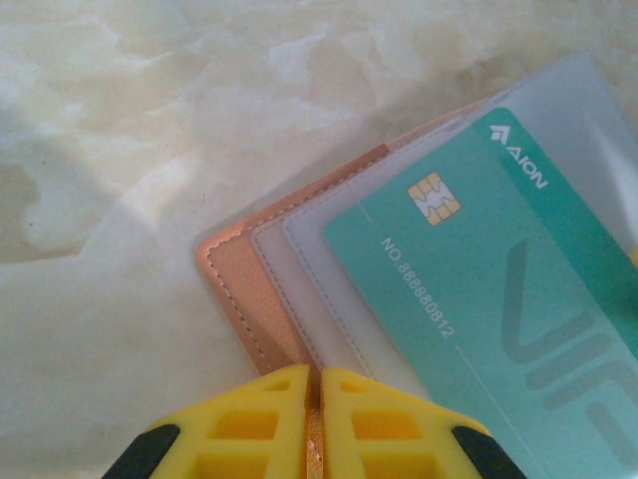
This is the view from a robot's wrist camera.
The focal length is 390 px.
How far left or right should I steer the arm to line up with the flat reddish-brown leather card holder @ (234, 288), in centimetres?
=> Close to 2.0 cm left.
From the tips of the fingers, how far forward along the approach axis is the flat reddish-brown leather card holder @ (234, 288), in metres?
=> Approx. 0.013 m.
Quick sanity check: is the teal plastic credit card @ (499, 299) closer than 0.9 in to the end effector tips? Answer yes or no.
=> No.
